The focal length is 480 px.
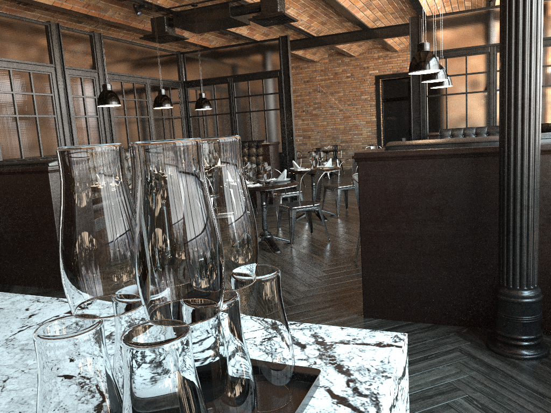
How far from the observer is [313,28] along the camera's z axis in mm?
10680

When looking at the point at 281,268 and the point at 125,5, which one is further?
the point at 125,5

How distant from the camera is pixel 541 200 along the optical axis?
279 cm

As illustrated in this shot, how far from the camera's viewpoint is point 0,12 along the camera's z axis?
6.07 m

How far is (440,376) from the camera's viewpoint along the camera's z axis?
2.51m

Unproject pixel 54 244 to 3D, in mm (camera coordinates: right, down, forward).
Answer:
(-2041, 355, 4409)

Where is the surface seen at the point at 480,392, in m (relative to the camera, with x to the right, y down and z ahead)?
(1.00, 0.91, 2.34)

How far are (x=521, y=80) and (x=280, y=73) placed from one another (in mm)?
6887

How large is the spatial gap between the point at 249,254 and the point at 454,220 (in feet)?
8.60

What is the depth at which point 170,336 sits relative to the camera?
1.68ft

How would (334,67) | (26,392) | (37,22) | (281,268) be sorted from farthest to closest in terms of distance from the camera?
(334,67)
(37,22)
(281,268)
(26,392)

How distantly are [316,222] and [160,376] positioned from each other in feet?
21.1

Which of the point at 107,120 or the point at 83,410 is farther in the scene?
the point at 107,120

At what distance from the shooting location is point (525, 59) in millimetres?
2429

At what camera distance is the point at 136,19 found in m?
8.94

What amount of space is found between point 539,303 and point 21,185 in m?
4.29

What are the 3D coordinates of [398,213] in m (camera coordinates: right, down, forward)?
(0.81, 0.05, 3.13)

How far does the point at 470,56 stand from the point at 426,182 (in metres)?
5.71

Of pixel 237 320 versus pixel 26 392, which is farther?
pixel 26 392

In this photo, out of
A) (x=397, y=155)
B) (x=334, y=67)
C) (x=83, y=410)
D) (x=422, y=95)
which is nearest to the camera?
(x=83, y=410)

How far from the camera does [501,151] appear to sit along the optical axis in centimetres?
259

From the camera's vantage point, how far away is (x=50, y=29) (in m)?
6.77

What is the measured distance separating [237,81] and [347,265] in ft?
19.1
